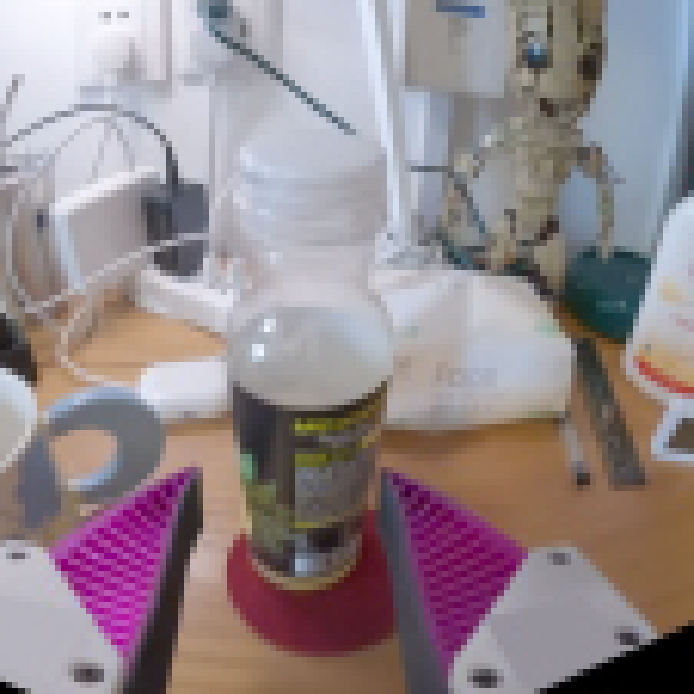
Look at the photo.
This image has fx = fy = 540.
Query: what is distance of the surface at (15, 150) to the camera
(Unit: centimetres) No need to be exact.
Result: 41 centimetres
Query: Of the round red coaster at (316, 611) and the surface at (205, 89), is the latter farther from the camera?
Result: Yes
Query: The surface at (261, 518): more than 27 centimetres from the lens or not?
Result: No
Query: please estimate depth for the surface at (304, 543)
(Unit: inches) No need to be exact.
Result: 7 inches
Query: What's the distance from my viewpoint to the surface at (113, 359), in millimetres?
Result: 348 millimetres
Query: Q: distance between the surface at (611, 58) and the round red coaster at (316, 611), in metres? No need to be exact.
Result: 0.50 metres
